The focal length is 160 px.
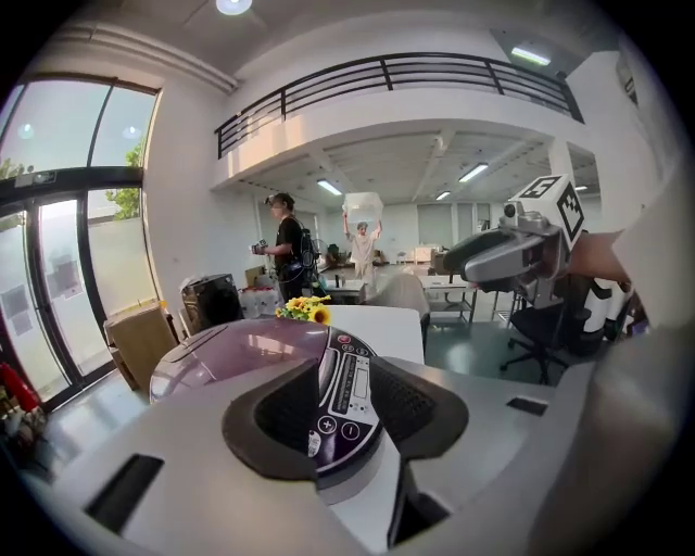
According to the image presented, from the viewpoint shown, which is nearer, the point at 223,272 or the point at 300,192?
the point at 223,272

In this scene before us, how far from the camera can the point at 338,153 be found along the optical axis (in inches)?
96.49

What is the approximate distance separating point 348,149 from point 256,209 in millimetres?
2477

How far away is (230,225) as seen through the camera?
2.858m

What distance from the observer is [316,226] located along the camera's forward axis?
6.622 metres

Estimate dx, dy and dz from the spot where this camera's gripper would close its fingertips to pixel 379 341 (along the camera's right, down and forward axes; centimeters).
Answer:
(11.9, 16.8, 43.8)

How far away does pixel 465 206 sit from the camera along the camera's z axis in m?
4.612

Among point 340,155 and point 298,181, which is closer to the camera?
point 340,155

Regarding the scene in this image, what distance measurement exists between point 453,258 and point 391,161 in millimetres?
3607

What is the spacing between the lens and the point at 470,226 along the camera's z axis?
4.737 metres

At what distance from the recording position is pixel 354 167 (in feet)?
10.189

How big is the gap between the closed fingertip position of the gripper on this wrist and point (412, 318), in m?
0.633

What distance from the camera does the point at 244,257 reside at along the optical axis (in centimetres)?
325.4

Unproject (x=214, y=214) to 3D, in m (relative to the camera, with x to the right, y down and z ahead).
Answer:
(-2.392, -1.192, 2.477)

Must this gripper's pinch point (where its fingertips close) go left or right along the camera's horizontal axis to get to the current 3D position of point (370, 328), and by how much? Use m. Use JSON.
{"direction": "right", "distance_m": 0.101}

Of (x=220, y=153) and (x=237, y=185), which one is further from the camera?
(x=237, y=185)

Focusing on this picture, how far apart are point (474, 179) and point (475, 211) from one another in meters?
1.664

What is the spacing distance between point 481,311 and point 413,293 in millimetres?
1917

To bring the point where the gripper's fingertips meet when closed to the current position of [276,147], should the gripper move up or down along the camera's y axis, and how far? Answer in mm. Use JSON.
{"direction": "up", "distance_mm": 1844}

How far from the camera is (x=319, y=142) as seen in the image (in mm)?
1740

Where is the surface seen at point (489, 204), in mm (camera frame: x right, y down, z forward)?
(5037, -2557, 4288)

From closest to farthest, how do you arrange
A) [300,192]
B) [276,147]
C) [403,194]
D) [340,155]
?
[276,147]
[340,155]
[300,192]
[403,194]

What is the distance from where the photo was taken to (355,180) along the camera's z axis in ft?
12.825

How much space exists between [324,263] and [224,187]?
4.508 m

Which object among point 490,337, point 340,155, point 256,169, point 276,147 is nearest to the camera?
point 490,337

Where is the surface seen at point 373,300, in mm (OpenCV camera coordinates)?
(226, 167, 1237)

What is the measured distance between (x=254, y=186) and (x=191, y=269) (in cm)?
235.5
